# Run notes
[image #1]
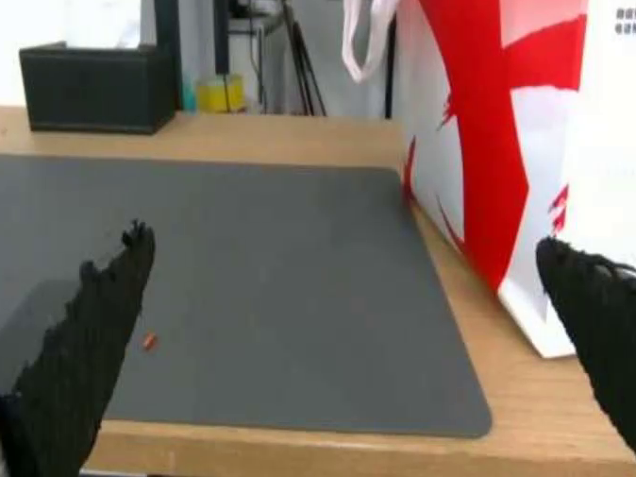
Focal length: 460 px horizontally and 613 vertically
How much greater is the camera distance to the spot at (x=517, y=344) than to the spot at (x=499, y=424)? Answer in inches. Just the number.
2.2
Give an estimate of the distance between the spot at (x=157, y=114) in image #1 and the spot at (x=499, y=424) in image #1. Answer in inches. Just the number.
24.8
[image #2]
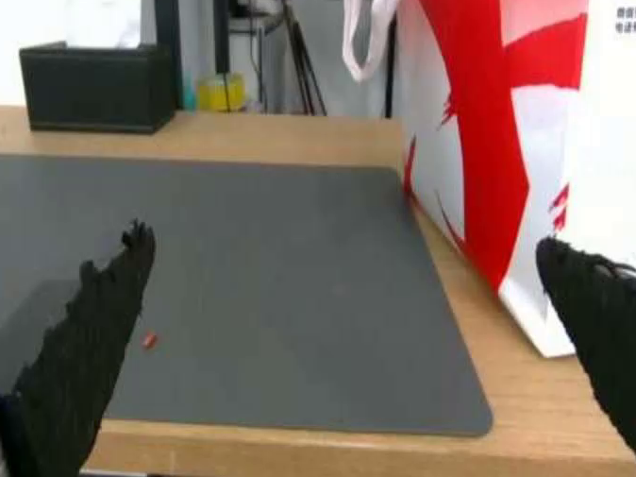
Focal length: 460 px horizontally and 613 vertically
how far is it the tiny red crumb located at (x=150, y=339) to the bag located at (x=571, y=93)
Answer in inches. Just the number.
11.1
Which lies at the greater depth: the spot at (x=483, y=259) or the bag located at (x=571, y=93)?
spot at (x=483, y=259)
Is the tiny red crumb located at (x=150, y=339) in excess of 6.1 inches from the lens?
Yep.
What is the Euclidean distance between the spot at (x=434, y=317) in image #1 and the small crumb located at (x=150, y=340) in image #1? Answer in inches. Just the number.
7.8
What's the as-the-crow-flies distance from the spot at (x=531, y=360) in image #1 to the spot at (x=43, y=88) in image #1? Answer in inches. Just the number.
28.3
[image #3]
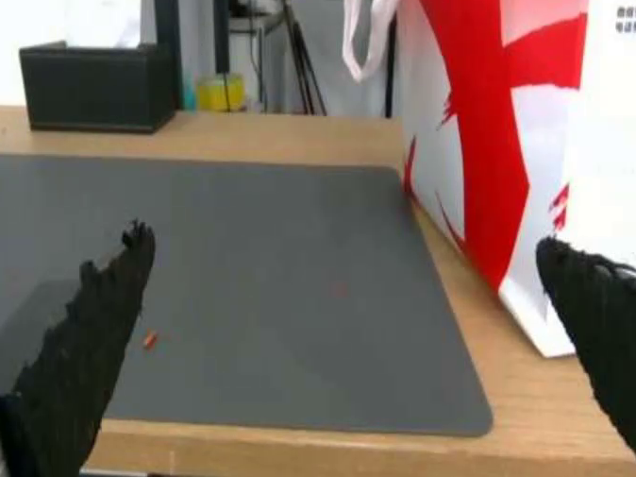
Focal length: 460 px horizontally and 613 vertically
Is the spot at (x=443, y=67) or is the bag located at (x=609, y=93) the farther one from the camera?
spot at (x=443, y=67)
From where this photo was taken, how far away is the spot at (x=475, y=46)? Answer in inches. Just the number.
11.9
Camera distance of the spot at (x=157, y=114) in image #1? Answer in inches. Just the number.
28.4
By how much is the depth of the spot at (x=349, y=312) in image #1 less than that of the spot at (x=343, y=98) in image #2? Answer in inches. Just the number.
107.3
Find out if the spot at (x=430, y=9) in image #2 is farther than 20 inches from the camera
Nope.
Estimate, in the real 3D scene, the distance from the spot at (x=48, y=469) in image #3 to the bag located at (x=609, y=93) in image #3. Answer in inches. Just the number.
11.6
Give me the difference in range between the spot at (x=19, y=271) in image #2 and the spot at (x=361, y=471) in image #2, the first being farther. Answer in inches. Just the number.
4.9
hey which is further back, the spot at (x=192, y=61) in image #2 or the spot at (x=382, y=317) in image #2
spot at (x=192, y=61) in image #2
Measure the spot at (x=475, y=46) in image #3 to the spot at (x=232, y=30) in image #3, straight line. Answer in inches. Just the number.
67.6
